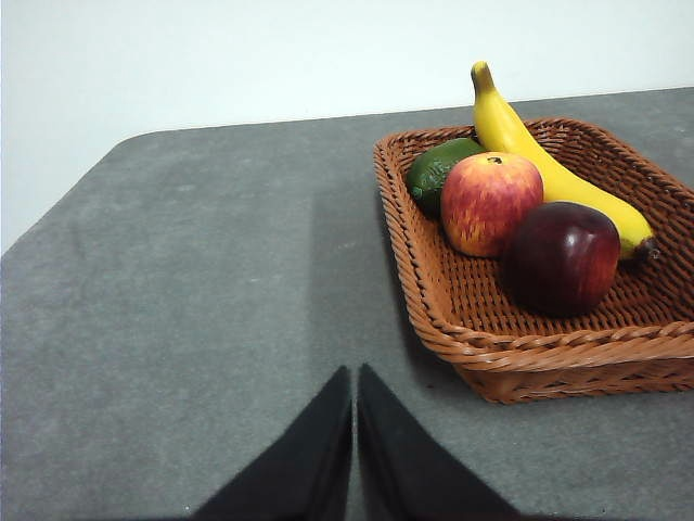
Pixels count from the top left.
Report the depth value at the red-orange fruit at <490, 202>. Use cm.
31.8 centimetres

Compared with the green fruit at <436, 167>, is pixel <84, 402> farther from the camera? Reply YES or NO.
NO

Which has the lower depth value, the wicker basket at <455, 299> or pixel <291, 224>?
the wicker basket at <455, 299>

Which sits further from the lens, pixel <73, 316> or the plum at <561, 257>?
pixel <73, 316>

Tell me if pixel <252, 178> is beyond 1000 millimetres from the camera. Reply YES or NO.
NO

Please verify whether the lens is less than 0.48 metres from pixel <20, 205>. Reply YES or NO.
NO

